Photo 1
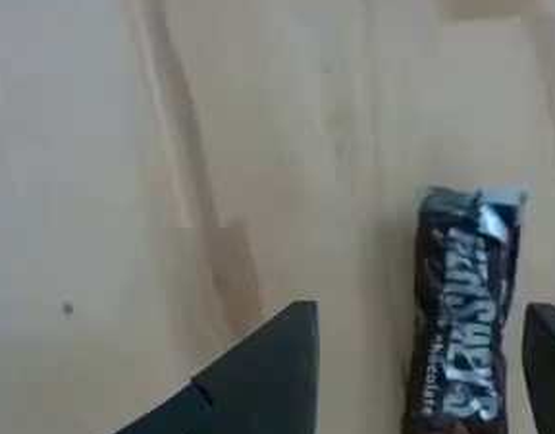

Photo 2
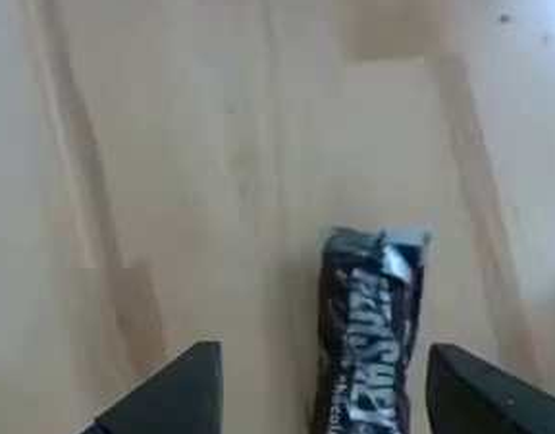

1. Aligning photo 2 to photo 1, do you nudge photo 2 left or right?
right
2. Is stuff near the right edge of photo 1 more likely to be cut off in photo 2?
no
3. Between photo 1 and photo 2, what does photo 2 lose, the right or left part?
left
